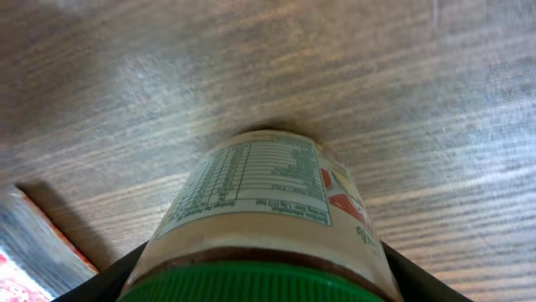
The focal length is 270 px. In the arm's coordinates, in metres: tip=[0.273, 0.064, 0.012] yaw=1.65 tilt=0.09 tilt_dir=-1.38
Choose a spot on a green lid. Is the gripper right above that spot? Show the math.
Green lid: pixel (255, 283)
Spot straight below the gripper: (270, 207)
Offset right in the image ≈ 0.002 m
Offset up in the image ≈ 0.029 m, ignoring height (the point only appears below the landing spot because of the viewpoint)
Image right, in the arm's axes = (cos(yaw), sin(yaw)) = (cos(1.65), sin(1.65)) = (-0.079, 0.997)
Image up, in the arm's axes = (-sin(yaw), cos(yaw)) = (-0.997, -0.079)
Move = offset right × image right + offset up × image up = 0.002 × (-0.079, 0.997) + 0.029 × (-0.997, -0.079) = (-0.029, 0.000) m
Target = tip + move = (0.273, 0.064) + (-0.029, 0.000) = (0.244, 0.064) m
Length of the move = √((-0.029)² + 0.000²) = 0.029 m
Lined up (within 0.02 m)? 0.029 ≥ 0.02, so no
